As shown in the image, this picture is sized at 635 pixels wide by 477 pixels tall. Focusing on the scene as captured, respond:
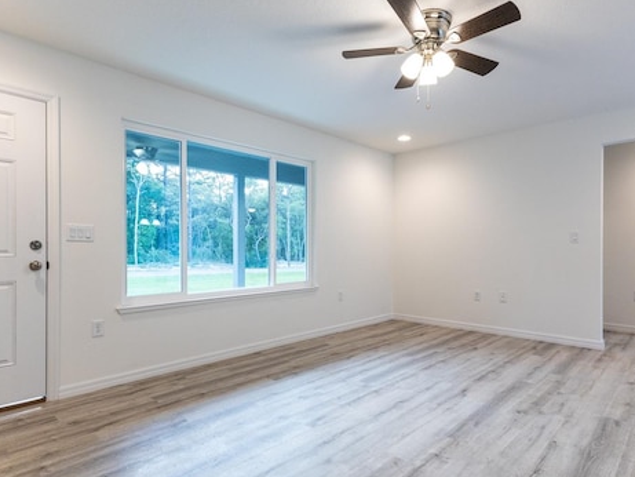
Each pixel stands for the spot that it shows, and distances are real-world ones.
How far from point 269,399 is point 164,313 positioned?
1.29 m

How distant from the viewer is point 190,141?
3698mm

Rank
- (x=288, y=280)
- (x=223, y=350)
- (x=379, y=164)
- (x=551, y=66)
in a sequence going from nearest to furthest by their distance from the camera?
(x=551, y=66)
(x=223, y=350)
(x=288, y=280)
(x=379, y=164)

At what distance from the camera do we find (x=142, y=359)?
3247mm

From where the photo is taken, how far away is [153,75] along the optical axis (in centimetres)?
328

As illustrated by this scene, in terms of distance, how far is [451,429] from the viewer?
7.31 feet

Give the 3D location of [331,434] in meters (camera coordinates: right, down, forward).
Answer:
(0.08, 1.16, 2.20)

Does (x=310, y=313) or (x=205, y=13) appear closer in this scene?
(x=205, y=13)

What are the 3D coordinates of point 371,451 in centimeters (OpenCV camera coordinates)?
(29, 115, 201)

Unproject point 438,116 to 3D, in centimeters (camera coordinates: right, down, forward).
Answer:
(132, -131, 414)

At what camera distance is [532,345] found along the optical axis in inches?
162

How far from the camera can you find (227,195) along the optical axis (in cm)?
405

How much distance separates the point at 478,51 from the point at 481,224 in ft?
8.51

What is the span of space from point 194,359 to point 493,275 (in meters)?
3.64

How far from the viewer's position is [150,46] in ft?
9.23

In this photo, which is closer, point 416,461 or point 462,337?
point 416,461

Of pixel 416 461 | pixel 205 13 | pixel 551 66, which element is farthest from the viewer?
pixel 551 66

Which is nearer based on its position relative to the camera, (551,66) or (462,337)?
(551,66)

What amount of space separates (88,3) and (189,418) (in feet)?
8.42

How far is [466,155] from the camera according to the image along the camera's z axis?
5.04m

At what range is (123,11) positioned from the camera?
7.96ft

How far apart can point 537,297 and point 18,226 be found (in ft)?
16.4

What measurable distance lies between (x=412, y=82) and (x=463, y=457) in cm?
235
